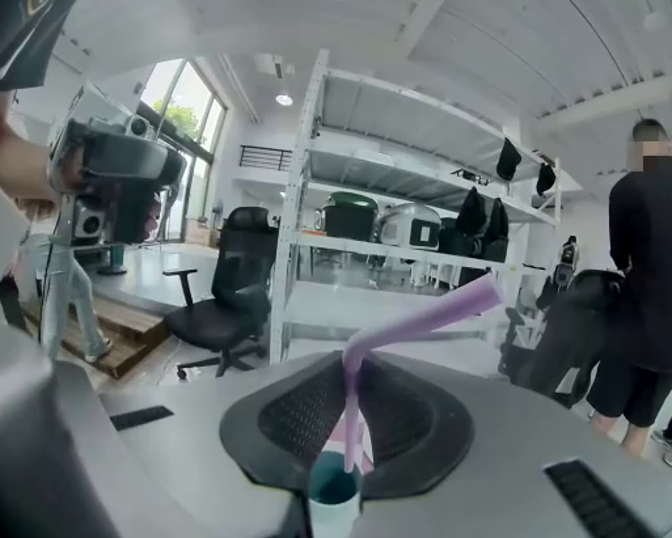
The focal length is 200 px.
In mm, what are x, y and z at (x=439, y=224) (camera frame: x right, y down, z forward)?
(597, -254, 1030)

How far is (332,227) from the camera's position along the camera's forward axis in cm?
100.9

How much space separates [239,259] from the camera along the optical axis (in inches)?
52.12

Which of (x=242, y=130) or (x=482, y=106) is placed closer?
(x=482, y=106)

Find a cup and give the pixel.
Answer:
[334, 492]

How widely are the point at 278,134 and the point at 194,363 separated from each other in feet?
22.927

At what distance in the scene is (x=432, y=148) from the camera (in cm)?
127.8

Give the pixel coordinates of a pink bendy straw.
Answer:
(413, 322)

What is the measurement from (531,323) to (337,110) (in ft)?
7.297

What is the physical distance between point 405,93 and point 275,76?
17.268 ft

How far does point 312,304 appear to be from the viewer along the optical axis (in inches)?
43.08

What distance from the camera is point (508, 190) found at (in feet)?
4.844

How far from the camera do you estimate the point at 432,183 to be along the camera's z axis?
96.2cm

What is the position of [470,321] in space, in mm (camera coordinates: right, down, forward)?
(850, 354, 1083)

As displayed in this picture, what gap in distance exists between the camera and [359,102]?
2.991 ft

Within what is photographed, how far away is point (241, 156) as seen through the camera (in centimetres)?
595.4

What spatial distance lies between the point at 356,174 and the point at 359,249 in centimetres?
52.4

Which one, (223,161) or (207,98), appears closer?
(207,98)

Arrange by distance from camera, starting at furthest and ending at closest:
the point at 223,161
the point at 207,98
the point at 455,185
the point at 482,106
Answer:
the point at 223,161
the point at 207,98
the point at 482,106
the point at 455,185
